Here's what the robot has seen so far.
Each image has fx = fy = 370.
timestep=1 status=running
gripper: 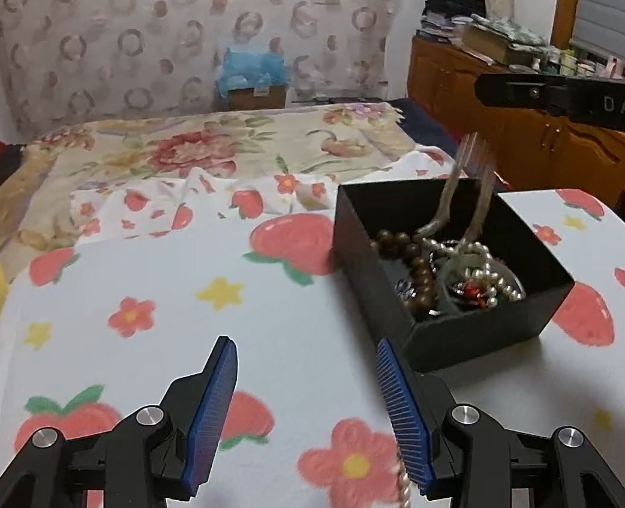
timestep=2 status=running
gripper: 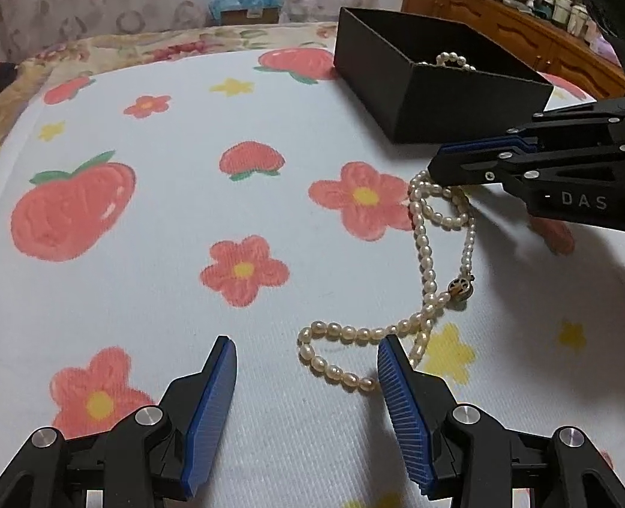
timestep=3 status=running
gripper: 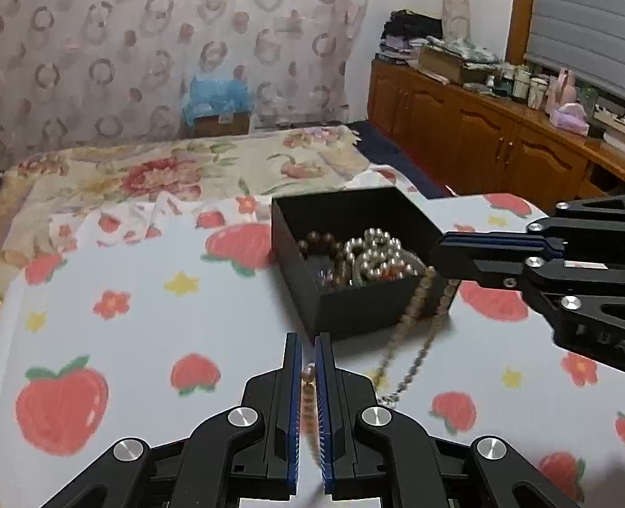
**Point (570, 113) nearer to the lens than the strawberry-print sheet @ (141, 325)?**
No

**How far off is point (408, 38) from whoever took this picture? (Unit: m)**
1.860

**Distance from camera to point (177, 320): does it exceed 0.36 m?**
No

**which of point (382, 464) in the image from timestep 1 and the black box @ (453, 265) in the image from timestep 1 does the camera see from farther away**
black box @ (453, 265) in the image from timestep 1

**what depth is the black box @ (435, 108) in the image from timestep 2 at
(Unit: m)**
0.206

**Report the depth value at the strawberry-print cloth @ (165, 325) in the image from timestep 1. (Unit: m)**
0.228

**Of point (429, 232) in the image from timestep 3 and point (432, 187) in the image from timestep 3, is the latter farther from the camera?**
Yes

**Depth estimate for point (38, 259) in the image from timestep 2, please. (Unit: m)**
0.144

